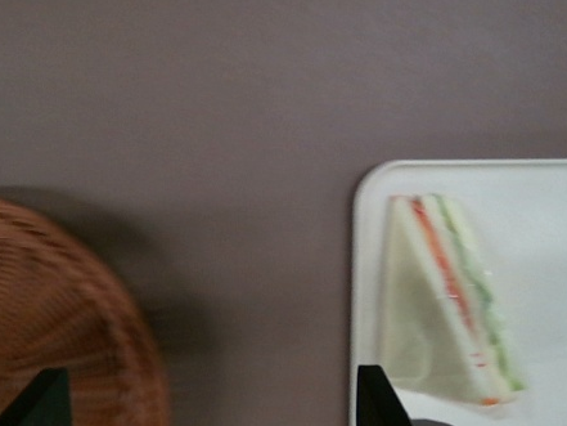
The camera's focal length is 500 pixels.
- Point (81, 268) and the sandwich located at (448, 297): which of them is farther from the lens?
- the sandwich located at (448, 297)
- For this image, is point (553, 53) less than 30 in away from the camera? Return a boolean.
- true
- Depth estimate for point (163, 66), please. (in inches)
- approx. 13.8 in
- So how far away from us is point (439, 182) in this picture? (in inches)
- approx. 14.7 in
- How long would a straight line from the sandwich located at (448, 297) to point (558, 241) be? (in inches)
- approx. 3.8 in
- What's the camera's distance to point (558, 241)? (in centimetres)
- approx. 38.8 cm
